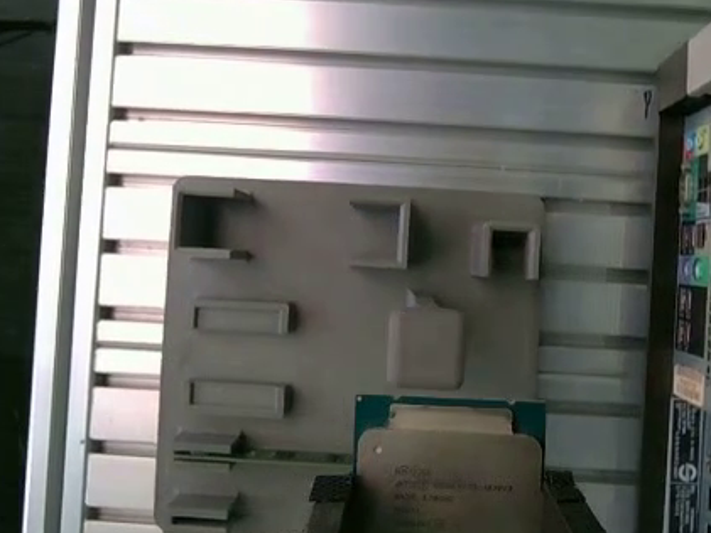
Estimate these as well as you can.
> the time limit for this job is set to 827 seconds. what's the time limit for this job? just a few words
827 seconds
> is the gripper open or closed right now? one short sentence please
it's closed around the thing it's holding.
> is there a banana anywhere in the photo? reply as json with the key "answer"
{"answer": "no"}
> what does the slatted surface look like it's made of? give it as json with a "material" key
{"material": "metal"}
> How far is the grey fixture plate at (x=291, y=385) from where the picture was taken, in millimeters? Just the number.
398
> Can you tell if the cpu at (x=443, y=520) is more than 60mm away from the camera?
yes
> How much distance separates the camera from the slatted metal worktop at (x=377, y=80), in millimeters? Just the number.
398
